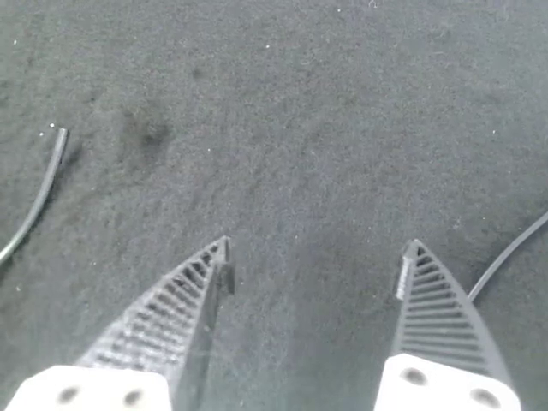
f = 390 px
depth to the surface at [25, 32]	22.4 centimetres.
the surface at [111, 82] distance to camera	20.9 centimetres.
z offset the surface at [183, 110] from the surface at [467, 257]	3.3 centimetres.
